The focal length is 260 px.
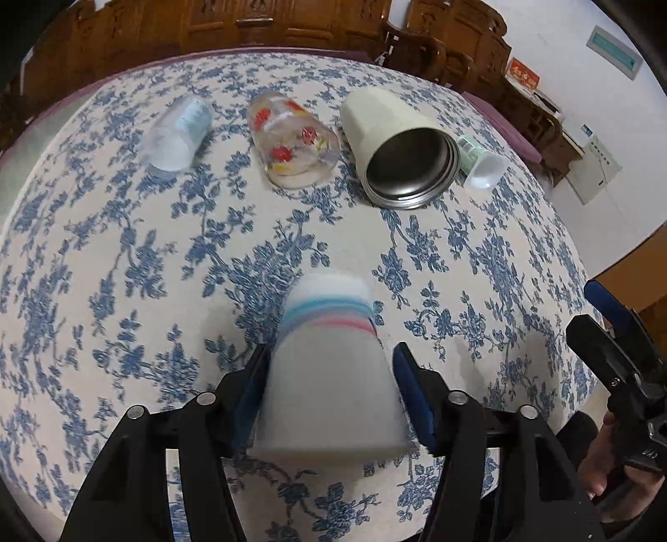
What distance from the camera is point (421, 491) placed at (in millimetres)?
129

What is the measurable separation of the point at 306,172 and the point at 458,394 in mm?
217

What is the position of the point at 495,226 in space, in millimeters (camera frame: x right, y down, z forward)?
(204, -72, 269)

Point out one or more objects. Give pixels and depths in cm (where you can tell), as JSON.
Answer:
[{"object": "floral tablecloth", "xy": [125, 250], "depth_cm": 15.6}, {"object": "flowered glass", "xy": [292, 142]}, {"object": "clear plastic cup", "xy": [177, 134]}, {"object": "cream steel tumbler", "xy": [400, 146], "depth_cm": 21.4}, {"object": "small green-white cup", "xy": [480, 163], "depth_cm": 25.5}, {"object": "white paper cup", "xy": [329, 375], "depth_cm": 8.3}]

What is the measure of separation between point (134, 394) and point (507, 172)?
0.583 meters

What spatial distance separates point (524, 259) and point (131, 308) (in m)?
0.408

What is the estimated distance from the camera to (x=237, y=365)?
14.6 cm

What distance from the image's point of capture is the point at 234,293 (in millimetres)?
165

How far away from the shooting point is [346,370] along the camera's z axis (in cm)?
8.5

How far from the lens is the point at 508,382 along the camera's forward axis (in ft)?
0.592

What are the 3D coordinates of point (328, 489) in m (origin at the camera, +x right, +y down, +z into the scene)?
(-0.003, 0.129, 0.122)

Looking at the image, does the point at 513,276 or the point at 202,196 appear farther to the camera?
the point at 513,276

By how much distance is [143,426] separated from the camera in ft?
0.172

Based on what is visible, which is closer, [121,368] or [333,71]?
[121,368]

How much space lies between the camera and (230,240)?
181 millimetres

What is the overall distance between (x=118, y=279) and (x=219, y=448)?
164 mm

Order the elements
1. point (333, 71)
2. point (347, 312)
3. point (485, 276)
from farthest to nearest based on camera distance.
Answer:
point (333, 71)
point (485, 276)
point (347, 312)

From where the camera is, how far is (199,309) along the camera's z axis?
155 millimetres
